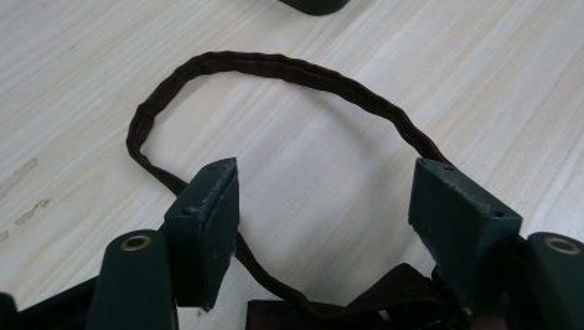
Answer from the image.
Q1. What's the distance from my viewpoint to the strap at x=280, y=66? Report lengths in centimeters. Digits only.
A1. 17.1

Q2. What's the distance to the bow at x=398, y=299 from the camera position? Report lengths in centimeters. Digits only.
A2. 9.2

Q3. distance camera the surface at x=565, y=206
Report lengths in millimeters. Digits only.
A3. 133

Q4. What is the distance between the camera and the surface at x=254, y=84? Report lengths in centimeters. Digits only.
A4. 17.6

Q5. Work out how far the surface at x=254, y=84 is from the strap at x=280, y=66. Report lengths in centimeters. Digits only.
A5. 1.8

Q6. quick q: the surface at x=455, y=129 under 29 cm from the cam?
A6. Yes

